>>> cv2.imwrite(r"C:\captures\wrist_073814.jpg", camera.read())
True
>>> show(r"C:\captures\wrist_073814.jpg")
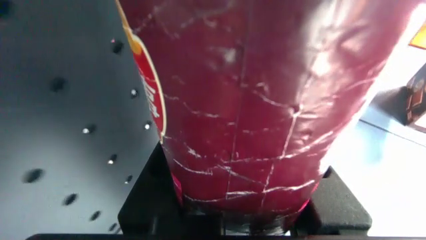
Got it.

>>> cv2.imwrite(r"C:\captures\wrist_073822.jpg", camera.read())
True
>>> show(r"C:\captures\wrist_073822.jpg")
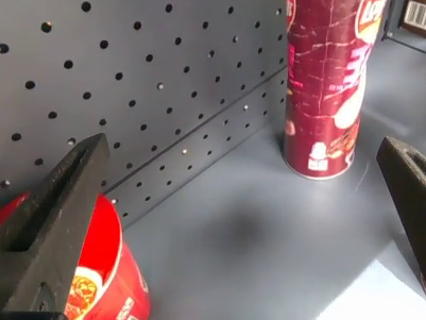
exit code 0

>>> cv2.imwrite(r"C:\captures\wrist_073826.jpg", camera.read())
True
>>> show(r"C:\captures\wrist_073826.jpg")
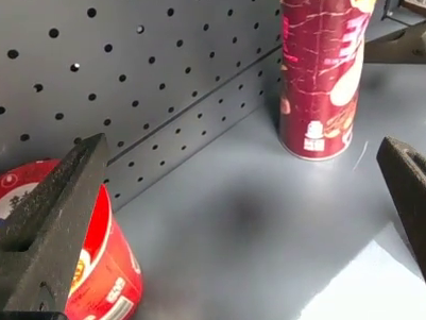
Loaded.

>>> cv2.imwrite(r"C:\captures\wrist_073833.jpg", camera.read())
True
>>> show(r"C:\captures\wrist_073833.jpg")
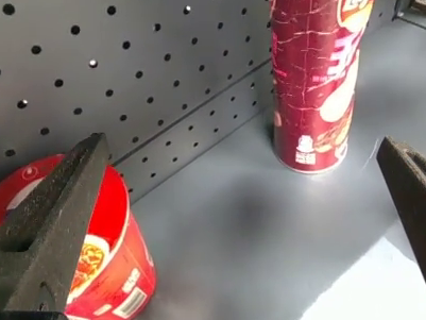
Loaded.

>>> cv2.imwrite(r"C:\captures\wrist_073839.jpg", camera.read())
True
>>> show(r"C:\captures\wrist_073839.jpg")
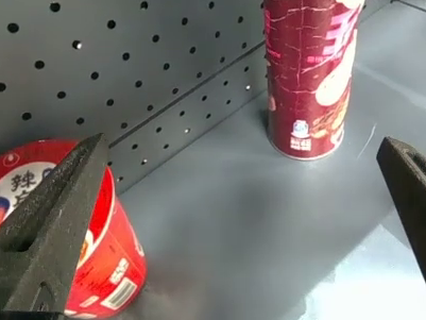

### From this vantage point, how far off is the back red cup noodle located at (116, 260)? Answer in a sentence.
The picture puts the back red cup noodle located at (116, 260) at a depth of 19.3 centimetres.

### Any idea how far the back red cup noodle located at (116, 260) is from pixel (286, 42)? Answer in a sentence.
In the real scene, the back red cup noodle located at (116, 260) and pixel (286, 42) are separated by 15.7 centimetres, point to point.

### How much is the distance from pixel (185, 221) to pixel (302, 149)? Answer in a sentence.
The segment joining pixel (185, 221) and pixel (302, 149) has a length of 10.7 centimetres.

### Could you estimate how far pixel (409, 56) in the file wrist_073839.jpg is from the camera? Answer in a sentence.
The picture puts pixel (409, 56) in the file wrist_073839.jpg at a depth of 34.2 centimetres.

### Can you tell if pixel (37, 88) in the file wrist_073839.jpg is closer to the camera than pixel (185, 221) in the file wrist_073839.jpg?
yep

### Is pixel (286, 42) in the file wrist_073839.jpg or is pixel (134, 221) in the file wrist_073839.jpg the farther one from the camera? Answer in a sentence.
Between pixel (134, 221) in the file wrist_073839.jpg and pixel (286, 42) in the file wrist_073839.jpg, the one that lies farther from the camera is pixel (134, 221) in the file wrist_073839.jpg.

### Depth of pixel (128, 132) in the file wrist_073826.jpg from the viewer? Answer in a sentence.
The picture puts pixel (128, 132) in the file wrist_073826.jpg at a depth of 25.4 centimetres.

